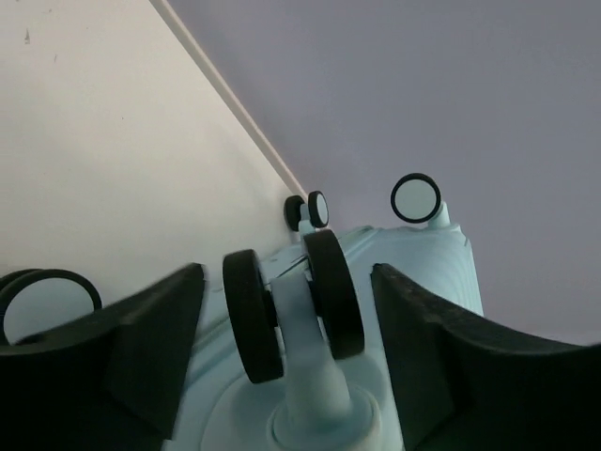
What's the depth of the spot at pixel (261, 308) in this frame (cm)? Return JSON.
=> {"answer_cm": 11.2}
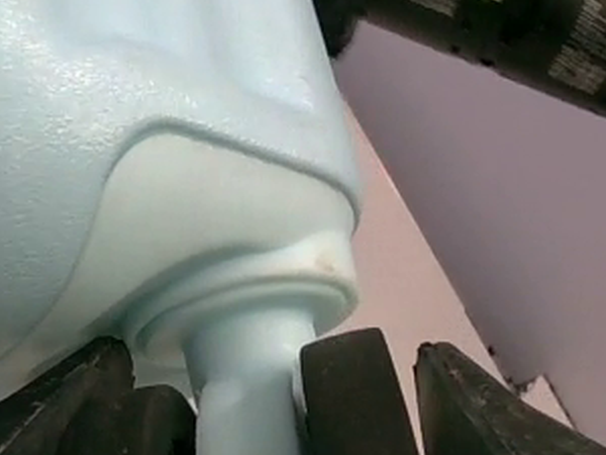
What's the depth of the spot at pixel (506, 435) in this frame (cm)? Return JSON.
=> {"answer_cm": 9.3}
